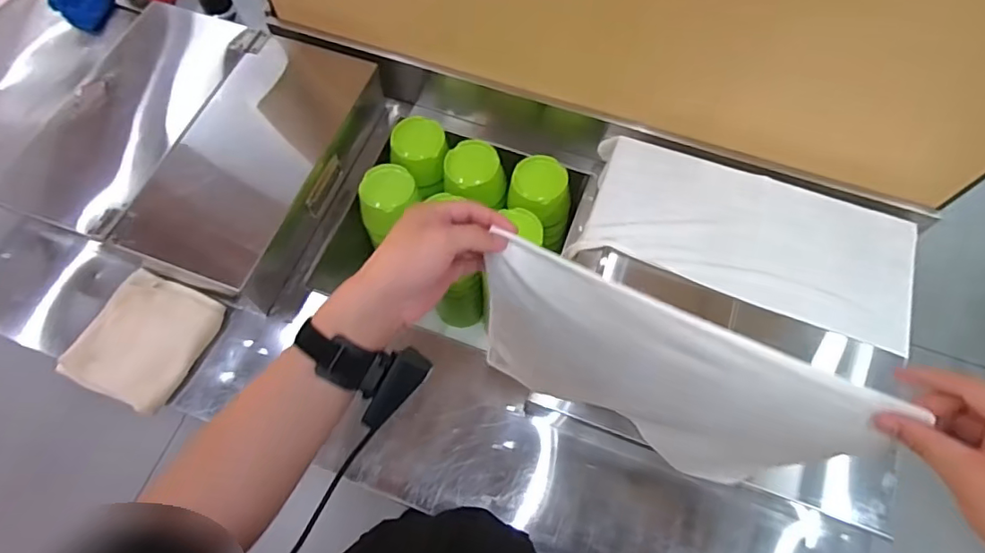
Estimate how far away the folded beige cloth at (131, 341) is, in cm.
79.6
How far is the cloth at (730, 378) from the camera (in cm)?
55.4
